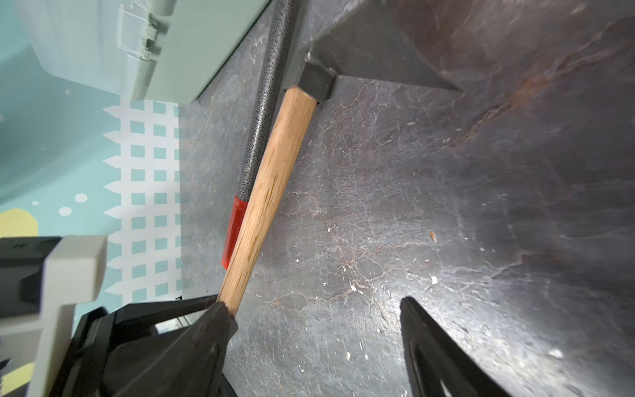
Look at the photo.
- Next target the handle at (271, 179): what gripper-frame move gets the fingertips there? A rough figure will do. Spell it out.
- left: three centimetres / up: two centimetres / forward: ten centimetres
